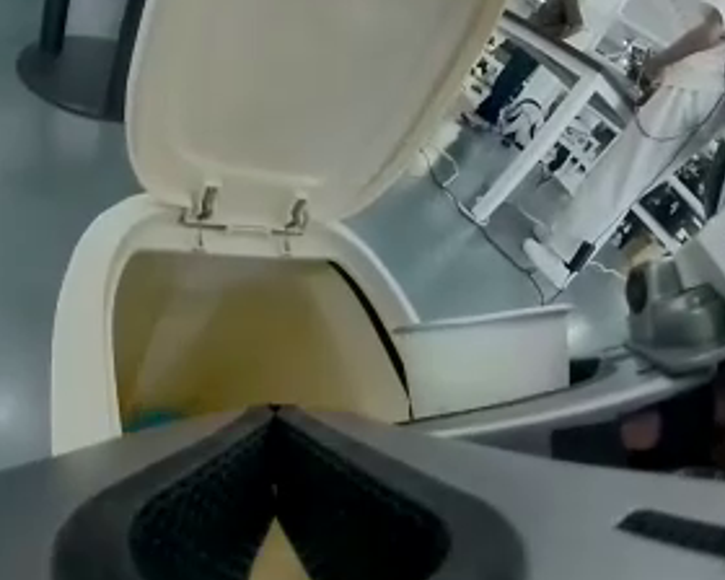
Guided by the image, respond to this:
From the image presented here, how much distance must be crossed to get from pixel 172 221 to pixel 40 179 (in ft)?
2.097

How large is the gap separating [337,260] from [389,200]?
106.3cm

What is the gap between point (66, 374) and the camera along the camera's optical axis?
12.8 cm

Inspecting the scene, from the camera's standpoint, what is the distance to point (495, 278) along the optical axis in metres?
1.376

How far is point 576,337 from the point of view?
147.2 cm

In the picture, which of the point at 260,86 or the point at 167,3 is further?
the point at 260,86

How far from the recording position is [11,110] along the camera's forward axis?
1.931 feet

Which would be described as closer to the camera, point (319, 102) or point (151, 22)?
point (151, 22)

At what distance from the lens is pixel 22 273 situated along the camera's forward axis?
466 millimetres

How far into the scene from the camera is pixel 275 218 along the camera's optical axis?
9.43 inches

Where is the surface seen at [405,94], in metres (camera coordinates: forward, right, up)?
(0.228, 0.030, 0.120)

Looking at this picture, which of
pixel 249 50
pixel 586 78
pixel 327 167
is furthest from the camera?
pixel 586 78

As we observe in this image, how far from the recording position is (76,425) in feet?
0.417

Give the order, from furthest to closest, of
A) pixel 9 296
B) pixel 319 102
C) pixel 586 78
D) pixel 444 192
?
pixel 444 192
pixel 586 78
pixel 9 296
pixel 319 102

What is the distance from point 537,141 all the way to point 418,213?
1.731 ft

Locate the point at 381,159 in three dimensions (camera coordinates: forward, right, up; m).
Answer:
(0.257, 0.015, 0.087)

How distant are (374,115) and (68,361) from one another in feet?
0.702

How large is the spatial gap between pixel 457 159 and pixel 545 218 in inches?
25.53

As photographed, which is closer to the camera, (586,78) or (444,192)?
(586,78)

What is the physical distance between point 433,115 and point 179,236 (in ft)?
0.576

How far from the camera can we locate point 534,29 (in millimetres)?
1282

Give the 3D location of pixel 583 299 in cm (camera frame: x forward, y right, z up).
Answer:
(178.3, 101.9, -6.2)

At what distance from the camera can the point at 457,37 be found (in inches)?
8.14
